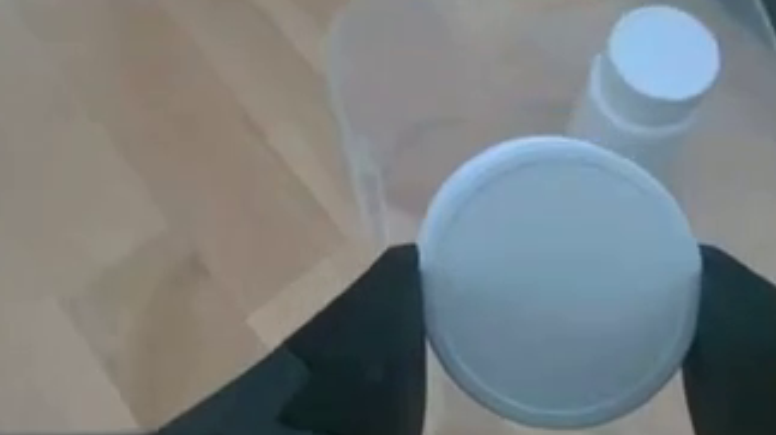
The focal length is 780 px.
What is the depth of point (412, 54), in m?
0.327
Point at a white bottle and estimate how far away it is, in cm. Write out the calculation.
Pixel: (654, 70)
Edges: (597, 58), (696, 107)
Size in the image = sqrt((696 - 597)^2 + (107 - 58)^2) = 110 px
Real size: about 3.5 cm
Distance = focal length * real size / size in the image = 780 * 3.5 / 110 = 24.8 cm
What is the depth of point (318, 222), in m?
0.297
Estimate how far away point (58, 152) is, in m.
0.301
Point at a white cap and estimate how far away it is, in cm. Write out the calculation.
Pixel: (558, 255)
Edges: (559, 138), (559, 426)
Size in the image = 426 - 138 = 288 px
Real size: about 3.7 cm
Distance = focal length * real size / size in the image = 780 * 3.7 / 288 = 10.0 cm
